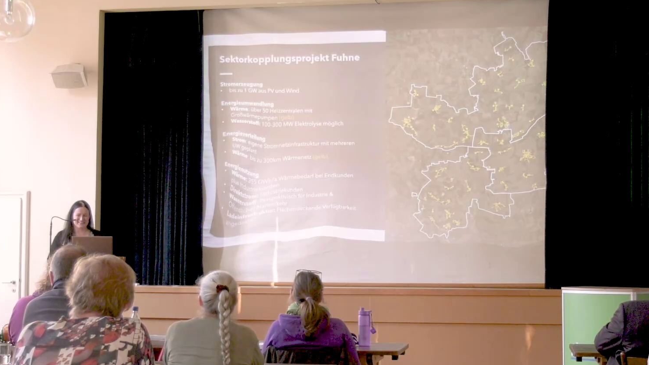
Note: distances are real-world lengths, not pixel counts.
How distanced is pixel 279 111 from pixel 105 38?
1.81 meters

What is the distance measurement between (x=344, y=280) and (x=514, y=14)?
2.74 m

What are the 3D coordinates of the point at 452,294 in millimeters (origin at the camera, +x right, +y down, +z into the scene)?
(1061, 934, 6679)

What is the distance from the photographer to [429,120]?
275 inches

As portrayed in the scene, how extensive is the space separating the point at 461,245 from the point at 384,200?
30.3 inches

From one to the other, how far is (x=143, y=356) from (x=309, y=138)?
4.97 metres

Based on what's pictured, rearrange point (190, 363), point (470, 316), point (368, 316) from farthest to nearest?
point (470, 316) > point (368, 316) > point (190, 363)

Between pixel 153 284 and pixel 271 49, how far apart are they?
2.37 meters

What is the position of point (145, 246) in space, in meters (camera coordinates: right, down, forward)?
(-1.62, 0.58, 7.27)

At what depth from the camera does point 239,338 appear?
3292 millimetres

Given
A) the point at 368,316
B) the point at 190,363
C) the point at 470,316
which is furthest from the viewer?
the point at 470,316

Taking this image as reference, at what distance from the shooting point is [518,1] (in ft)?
22.8

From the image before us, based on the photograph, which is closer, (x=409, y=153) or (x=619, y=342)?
(x=619, y=342)

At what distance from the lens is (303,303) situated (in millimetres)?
3935

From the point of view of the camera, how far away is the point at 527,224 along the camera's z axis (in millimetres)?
6815

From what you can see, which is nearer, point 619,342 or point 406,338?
point 619,342

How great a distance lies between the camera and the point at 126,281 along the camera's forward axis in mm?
2386

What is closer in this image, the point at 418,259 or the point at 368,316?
the point at 368,316

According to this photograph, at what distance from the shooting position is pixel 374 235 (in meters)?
7.02

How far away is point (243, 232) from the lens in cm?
725

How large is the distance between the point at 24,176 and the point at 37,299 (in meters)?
4.13

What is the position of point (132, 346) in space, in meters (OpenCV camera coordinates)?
(-0.54, 0.46, 2.25)

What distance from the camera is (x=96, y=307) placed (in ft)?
7.61
